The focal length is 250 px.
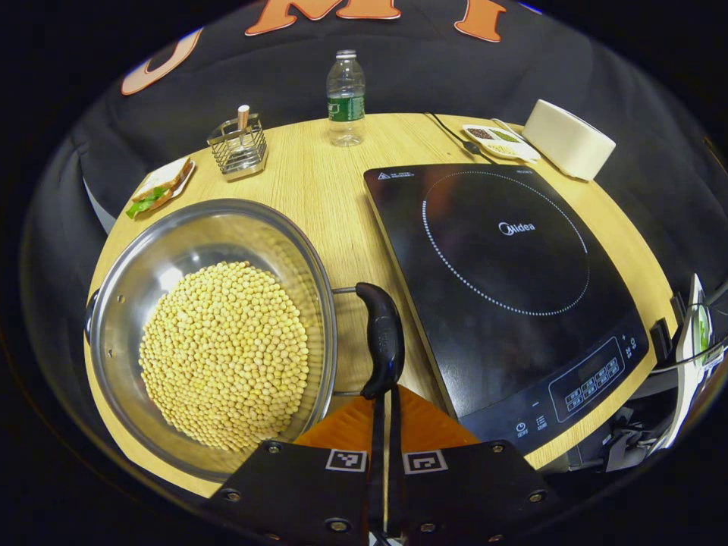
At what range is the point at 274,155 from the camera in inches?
14.02

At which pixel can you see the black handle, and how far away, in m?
(383,337), 0.119 m

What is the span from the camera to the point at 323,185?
298 mm

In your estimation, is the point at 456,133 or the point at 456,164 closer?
the point at 456,164

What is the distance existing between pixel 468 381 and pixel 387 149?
37.8 centimetres

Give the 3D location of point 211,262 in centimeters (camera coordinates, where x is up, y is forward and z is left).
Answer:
(1.3, 21.4, 15.7)

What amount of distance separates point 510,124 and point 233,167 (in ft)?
2.212

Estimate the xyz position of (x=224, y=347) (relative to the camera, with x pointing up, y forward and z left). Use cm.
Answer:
(-7.1, 17.4, 12.1)

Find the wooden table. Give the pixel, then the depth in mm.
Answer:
[335, 189], 291 mm

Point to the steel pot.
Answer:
(210, 334)

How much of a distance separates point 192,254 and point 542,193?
40.4cm

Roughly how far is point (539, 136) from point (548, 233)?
40.7cm

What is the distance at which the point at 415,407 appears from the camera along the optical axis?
10.1 cm

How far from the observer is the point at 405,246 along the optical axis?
185mm

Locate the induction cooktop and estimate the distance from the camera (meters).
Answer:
(506,288), 0.161 meters

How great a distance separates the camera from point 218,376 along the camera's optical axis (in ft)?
0.522

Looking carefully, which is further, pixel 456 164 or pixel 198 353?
pixel 456 164

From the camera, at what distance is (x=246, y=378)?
160 millimetres

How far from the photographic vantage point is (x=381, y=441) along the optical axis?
7.4 cm

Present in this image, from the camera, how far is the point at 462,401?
0.123 metres

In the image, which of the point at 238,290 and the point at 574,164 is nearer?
the point at 238,290
